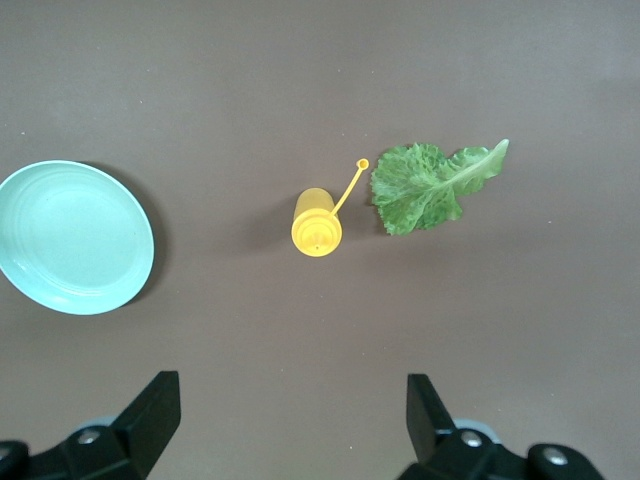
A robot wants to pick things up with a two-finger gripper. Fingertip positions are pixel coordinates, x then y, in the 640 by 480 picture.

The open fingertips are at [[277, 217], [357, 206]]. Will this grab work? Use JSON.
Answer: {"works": true}

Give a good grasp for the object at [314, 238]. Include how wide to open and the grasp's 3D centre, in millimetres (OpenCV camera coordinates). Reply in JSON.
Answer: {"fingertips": [[295, 196], [339, 252]], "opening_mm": 72, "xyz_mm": [-4, -16, 383]}

